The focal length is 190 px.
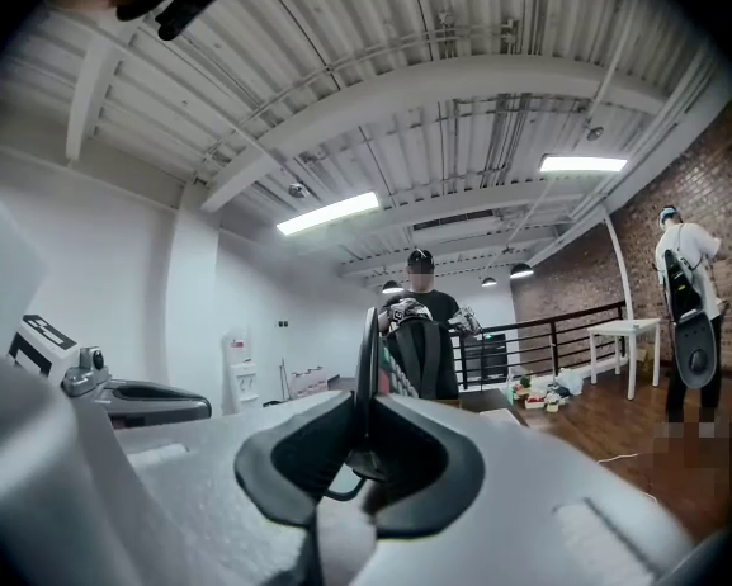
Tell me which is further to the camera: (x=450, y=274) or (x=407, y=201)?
(x=450, y=274)

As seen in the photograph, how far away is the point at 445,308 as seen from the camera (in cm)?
107.3

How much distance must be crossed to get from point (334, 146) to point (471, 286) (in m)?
4.485

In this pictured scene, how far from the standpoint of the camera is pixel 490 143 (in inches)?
61.73

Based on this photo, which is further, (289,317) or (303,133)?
(289,317)

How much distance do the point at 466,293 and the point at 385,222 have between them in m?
3.190

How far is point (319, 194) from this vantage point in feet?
7.473

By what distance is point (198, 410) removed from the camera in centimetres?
12.6

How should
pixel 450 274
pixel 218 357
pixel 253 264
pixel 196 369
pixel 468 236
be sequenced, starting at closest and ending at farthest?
pixel 196 369
pixel 218 357
pixel 253 264
pixel 468 236
pixel 450 274

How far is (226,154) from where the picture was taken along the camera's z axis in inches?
54.85

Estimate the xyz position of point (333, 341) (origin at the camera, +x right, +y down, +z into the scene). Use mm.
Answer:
(-730, 1082, 4097)

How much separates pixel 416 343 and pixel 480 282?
4.774 metres

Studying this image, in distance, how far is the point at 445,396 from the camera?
0.690 m

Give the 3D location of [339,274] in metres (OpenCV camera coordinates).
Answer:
(-0.670, -0.467, 4.763)

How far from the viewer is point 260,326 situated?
254.1cm

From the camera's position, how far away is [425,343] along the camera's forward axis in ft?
2.338

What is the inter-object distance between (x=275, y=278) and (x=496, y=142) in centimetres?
349.3

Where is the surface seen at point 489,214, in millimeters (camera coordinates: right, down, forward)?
(1927, -1235, 2606)

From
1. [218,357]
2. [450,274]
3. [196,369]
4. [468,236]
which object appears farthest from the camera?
[450,274]

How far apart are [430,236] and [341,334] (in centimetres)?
290.1

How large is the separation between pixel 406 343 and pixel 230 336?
2211 mm

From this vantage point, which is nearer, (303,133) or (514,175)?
(303,133)

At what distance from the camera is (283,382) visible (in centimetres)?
269.9
